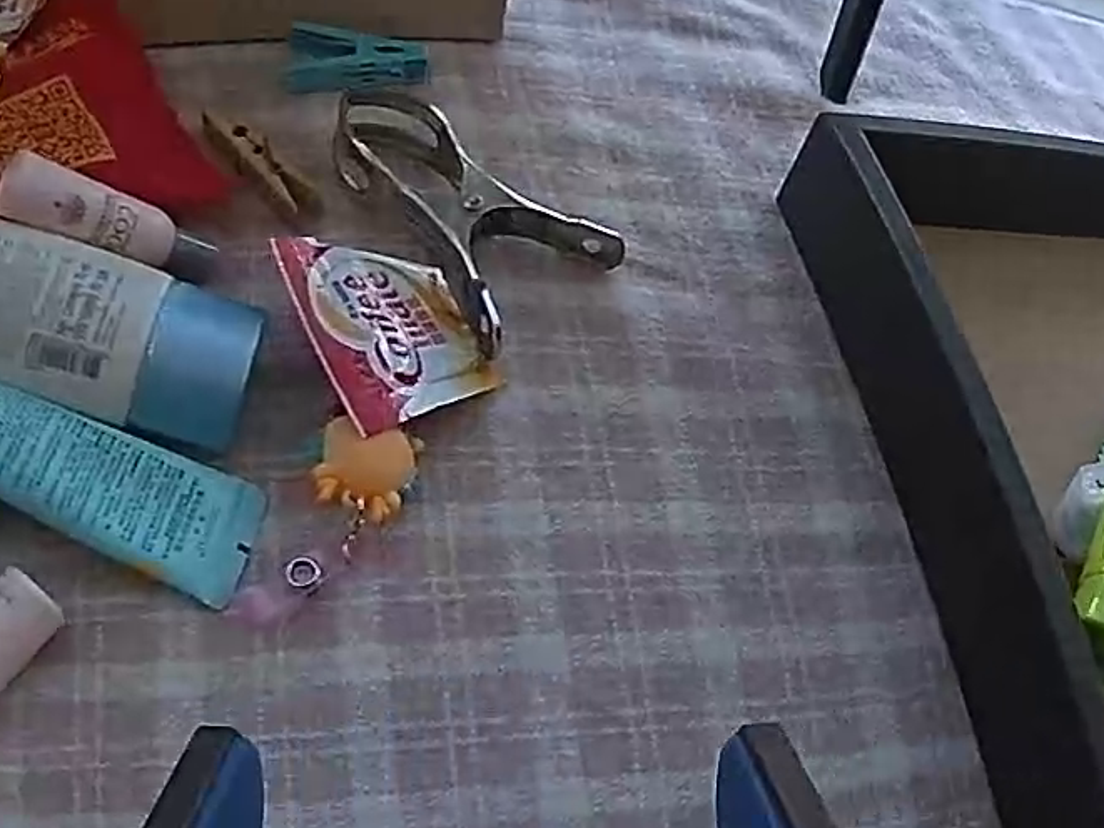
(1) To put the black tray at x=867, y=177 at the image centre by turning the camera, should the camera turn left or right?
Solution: right
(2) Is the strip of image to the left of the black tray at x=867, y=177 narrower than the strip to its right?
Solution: no
